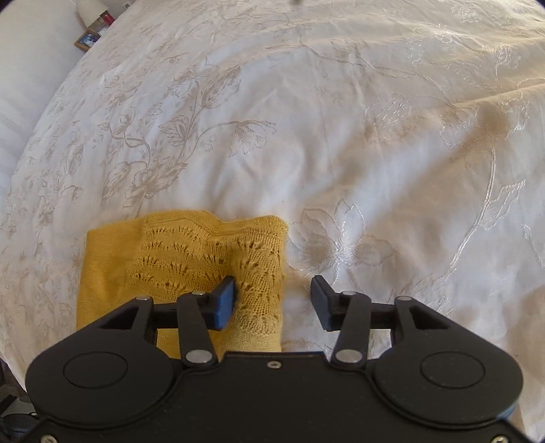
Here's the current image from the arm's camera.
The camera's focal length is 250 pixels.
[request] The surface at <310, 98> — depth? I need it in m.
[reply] 0.21 m or so.
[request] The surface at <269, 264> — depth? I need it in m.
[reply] 0.14 m or so.
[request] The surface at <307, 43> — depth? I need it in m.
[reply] 0.23 m or so.
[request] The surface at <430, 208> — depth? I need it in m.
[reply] 0.14 m or so.
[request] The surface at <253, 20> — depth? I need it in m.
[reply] 0.30 m or so.
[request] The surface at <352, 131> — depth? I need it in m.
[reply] 0.19 m or so.
